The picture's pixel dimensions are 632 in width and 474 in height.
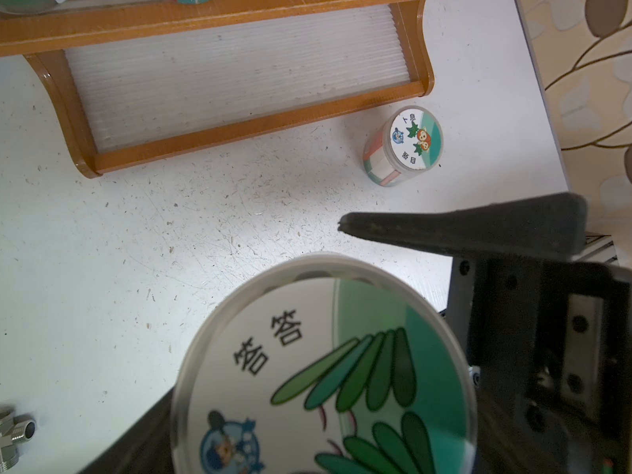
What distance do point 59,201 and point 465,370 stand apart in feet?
1.449

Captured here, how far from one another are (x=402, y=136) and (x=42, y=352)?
1.628 feet

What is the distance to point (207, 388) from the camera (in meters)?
0.068

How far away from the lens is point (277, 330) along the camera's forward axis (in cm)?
6.9

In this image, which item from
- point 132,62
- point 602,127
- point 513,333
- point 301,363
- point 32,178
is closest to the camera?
point 301,363

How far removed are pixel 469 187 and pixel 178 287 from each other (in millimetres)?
481

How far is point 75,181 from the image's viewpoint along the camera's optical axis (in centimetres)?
33.5

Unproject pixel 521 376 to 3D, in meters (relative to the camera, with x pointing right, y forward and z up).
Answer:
(0.084, 0.105, -0.053)

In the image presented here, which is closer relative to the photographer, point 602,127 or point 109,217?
point 109,217

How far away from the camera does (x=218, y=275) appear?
36.4 cm

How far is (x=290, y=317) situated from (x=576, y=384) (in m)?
0.111

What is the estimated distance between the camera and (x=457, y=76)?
1.499 feet

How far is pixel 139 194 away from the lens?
0.348 metres

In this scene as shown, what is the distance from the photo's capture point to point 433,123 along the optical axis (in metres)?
0.344

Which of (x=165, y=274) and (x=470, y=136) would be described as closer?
(x=165, y=274)

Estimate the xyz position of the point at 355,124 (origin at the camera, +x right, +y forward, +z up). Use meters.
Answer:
(0.062, 0.414, 0.166)

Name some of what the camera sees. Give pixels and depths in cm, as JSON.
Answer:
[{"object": "seed container", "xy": [325, 369], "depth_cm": 6.9}, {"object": "shelf", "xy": [234, 127], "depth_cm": 36.3}, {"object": "bench", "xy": [111, 266], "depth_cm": 33.9}]

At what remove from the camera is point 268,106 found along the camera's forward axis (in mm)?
386
